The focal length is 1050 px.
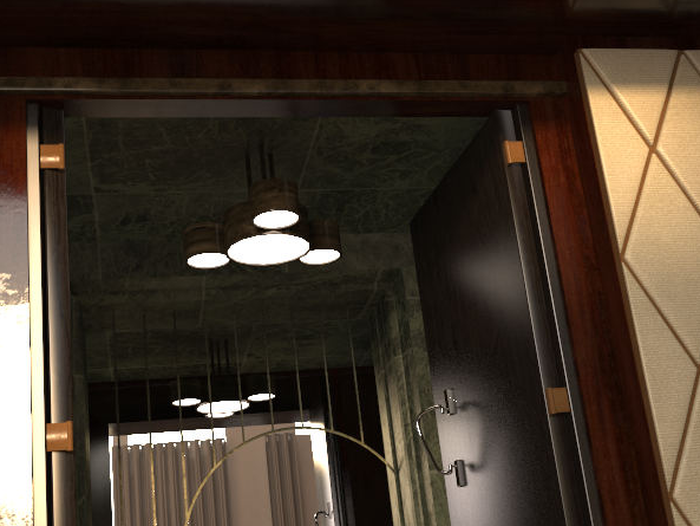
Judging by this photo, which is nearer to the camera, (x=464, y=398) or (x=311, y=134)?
(x=464, y=398)

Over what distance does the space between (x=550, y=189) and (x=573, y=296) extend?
295 millimetres

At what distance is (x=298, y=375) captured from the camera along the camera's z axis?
14.1ft

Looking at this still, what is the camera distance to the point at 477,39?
2.77 metres

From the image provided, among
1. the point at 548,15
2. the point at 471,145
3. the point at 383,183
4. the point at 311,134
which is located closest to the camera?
the point at 548,15

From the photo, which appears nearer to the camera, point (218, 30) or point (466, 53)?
point (218, 30)

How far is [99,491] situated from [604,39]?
2.48 m

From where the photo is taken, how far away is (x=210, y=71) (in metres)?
2.67

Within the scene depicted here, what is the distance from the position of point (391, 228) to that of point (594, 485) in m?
1.89

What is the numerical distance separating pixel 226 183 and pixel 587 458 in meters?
1.70

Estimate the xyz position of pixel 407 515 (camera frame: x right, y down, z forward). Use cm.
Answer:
(23, 99, 406)

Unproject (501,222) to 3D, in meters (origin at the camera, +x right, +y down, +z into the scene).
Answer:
(0.41, -0.11, 2.80)

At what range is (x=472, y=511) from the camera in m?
3.00

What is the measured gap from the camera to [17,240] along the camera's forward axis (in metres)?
2.42

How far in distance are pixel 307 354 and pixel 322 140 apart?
1.19 m

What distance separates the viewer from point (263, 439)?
415 cm

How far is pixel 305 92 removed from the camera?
8.79 ft

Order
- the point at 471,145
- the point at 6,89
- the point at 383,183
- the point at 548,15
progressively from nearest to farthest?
the point at 6,89 → the point at 548,15 → the point at 471,145 → the point at 383,183

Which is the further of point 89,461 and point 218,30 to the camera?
point 89,461

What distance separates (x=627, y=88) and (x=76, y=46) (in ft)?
4.58

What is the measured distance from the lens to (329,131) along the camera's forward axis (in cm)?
337

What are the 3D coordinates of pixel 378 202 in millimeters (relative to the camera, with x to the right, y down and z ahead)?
(107, -225, 3937)

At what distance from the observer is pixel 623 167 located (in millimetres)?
2638
